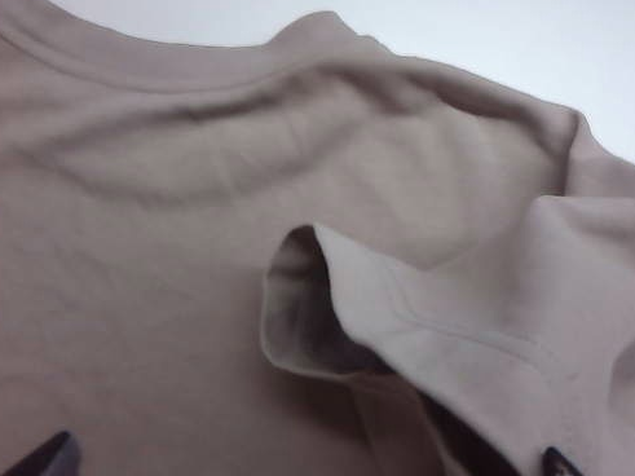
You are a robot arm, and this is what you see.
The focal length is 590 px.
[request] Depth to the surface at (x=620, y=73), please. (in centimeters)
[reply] 25.7
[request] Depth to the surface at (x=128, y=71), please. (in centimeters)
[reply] 29.9
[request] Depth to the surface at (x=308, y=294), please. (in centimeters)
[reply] 24.8
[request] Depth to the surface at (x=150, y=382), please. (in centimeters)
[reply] 26.9
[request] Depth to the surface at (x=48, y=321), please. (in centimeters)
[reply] 28.5
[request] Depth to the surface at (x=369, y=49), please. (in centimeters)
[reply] 26.3
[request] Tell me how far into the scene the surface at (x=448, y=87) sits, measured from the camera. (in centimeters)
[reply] 25.9
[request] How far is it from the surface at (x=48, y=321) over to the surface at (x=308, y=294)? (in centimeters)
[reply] 12.7
